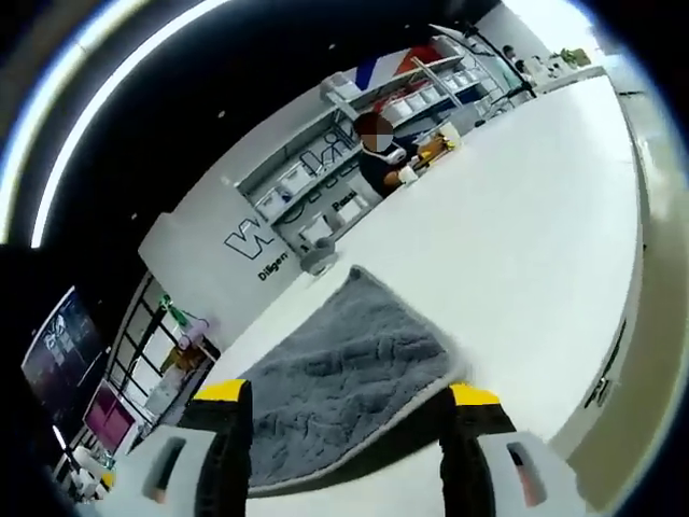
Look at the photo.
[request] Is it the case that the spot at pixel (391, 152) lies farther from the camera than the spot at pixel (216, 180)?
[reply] No
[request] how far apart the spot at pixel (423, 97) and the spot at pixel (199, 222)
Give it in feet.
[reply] About 11.0 ft
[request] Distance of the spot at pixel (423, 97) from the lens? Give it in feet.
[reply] About 7.1 ft
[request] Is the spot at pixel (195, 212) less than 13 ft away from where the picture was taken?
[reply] Yes
